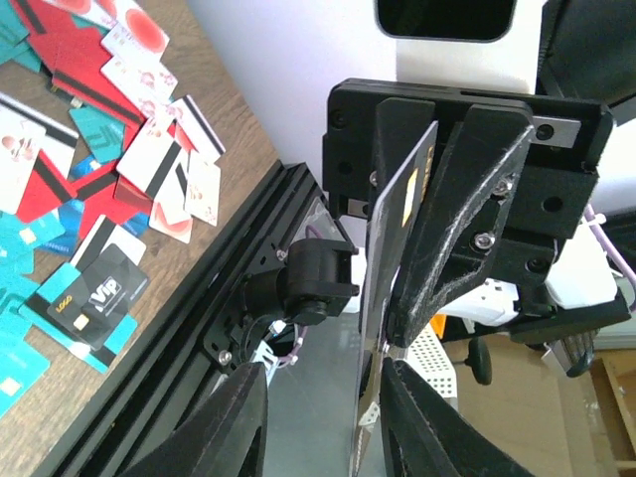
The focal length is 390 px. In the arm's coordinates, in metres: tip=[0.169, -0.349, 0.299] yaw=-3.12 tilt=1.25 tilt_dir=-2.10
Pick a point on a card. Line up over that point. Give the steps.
Card: pixel (392, 248)
Spot straight below the gripper: left of the image
Gap right in the image ≈ -0.005 m (measured parallel to the ground, though from here the point appears right of the landing spot)
Gap up in the image ≈ 0.028 m
Image right, in the arm's axes = (cos(yaw), sin(yaw)) = (cos(-3.12), sin(-3.12)) = (-1.000, -0.022)
Image up, in the arm's axes = (-sin(yaw), cos(yaw)) = (0.022, -1.000)
Move = gap right × image right + gap up × image up = -0.005 × (-1.000, -0.022) + 0.028 × (0.022, -1.000) = (0.006, -0.028) m
New position = tip + move = (0.169, -0.349) + (0.006, -0.028) = (0.175, -0.377) m
Distance to move = √(0.006² + (-0.028)²) = 0.029 m
Lined up before the move (within 0.02 m)? 0.029 ≥ 0.02, so no
